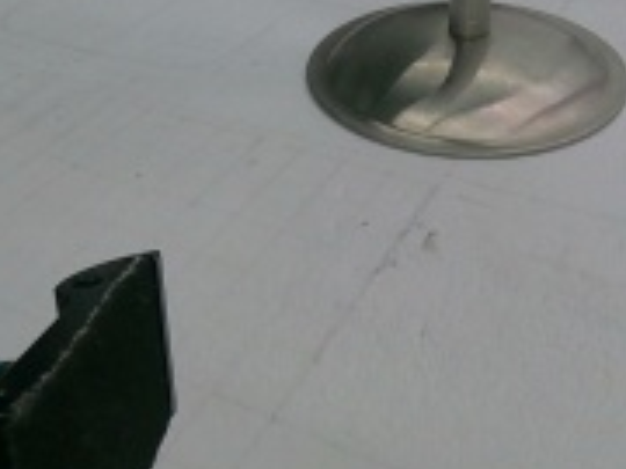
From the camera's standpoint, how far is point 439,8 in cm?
39.1

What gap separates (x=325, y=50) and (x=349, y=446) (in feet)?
0.73

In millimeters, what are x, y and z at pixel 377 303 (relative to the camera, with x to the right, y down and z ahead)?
(21, 23, 241)

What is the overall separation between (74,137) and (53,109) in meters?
0.03

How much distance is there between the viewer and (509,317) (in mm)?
233

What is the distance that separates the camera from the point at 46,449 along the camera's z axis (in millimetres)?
70

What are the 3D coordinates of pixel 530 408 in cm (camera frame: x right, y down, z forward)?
(6.1, 4.9, 20.6)

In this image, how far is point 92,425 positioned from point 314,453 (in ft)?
0.43

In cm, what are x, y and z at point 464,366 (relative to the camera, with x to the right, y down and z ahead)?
(4.5, 3.9, 21.9)

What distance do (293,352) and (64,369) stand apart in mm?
158

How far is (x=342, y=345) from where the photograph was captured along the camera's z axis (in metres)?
0.23

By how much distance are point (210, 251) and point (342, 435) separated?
9.1 cm

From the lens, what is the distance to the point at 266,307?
0.24 meters

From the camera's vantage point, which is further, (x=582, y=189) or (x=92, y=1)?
(x=92, y=1)

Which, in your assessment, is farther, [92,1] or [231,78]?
[92,1]

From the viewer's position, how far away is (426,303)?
0.24m

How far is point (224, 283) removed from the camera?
0.25 m

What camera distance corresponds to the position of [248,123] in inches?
12.94

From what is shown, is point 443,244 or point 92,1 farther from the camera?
point 92,1

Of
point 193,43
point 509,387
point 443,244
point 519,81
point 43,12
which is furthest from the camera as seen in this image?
point 43,12

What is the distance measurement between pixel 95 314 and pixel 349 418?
138 mm

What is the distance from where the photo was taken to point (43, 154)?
31.9 centimetres

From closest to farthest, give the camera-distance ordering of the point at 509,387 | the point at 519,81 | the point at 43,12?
the point at 509,387, the point at 519,81, the point at 43,12
